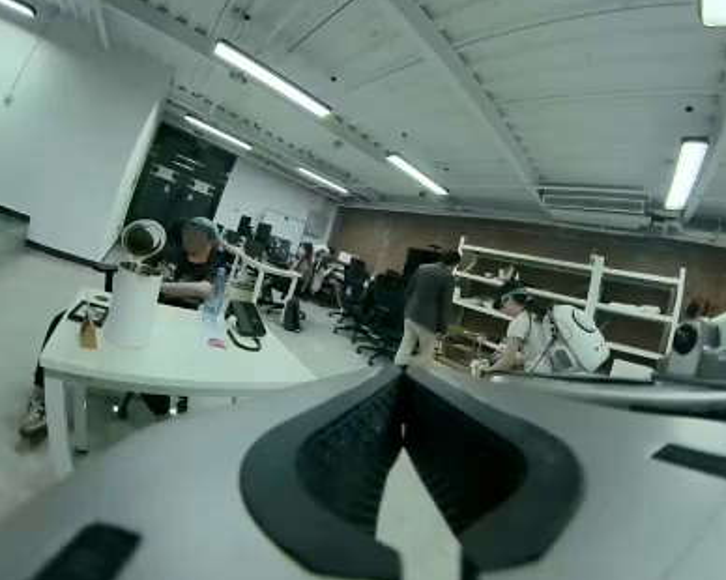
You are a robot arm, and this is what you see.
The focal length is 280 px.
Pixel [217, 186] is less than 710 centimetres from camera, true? Yes
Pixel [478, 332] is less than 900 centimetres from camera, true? Yes
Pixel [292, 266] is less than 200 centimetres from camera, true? No
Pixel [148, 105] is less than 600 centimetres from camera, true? Yes
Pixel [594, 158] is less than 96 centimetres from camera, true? No
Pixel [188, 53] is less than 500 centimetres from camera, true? Yes
